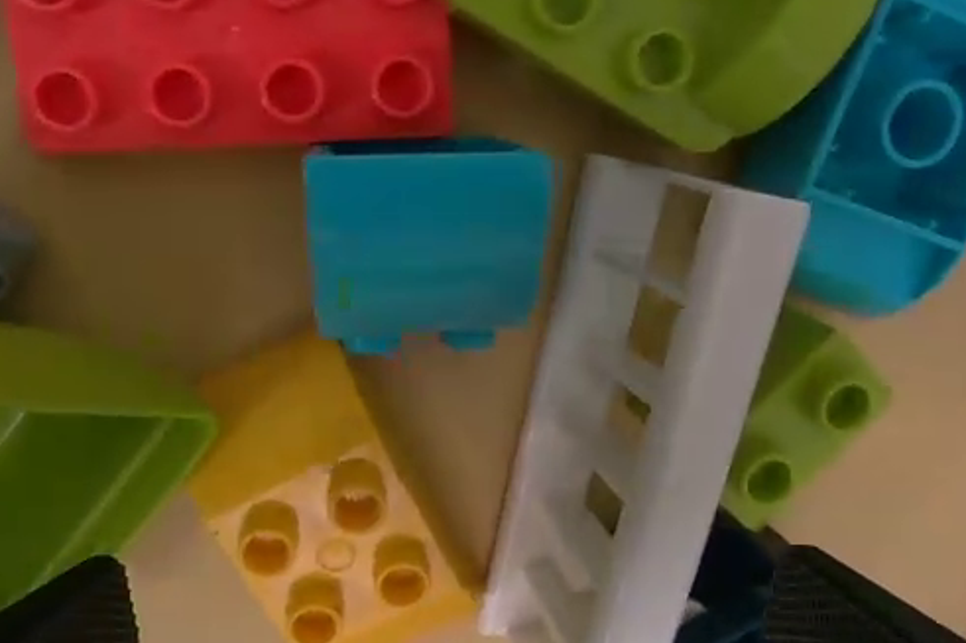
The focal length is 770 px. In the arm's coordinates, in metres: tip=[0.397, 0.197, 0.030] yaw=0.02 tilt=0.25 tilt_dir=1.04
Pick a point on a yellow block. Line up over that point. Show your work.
Yellow block: pixel (335, 539)
Going straight down, the gripper lands at: (418, 445)
Error right in the picture ≈ -0.015 m
Error up in the picture ≈ -0.011 m
Picture right, in the arm's axes = (cos(yaw), sin(yaw)) = (cos(0.02), sin(0.02)) = (1.000, 0.020)
Picture up, in the arm's axes = (-sin(yaw), cos(yaw)) = (-0.020, 1.000)
Move = error right × picture right + error up × picture up = -0.015 × (1.000, 0.020) + (-0.011) × (-0.020, 1.000) = (-0.015, -0.011) m
Target = tip + move = (0.397, 0.197) + (-0.015, -0.011) = (0.382, 0.186) m
Distance to move = √((-0.015)² + (-0.011)²) = 0.019 m
Lined up before the move (within 0.02 m)? 0.019 < 0.02, so yes
